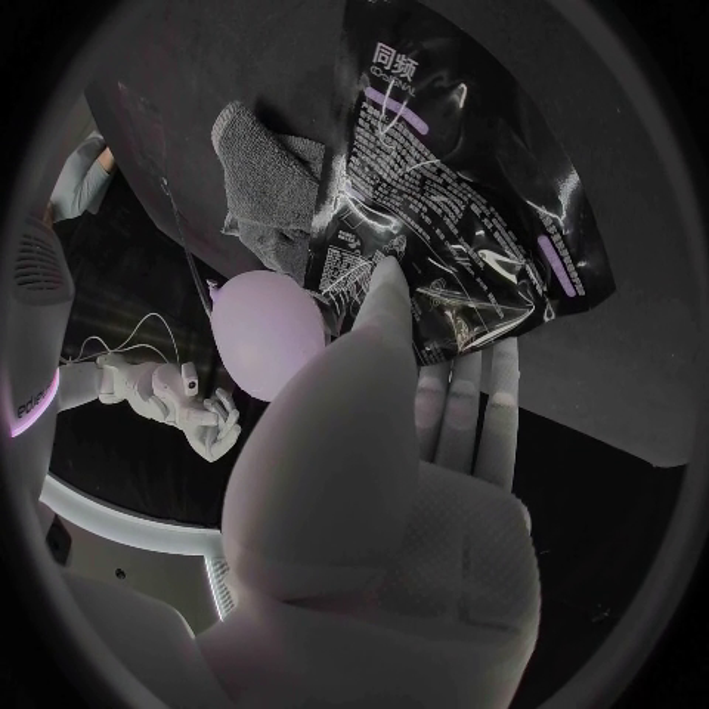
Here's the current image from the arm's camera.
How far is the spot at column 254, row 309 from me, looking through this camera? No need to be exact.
9 inches
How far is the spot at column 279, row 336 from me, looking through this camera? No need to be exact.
10 inches
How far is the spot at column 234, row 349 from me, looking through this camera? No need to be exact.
9 inches
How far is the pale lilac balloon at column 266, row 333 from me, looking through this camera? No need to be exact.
9 inches
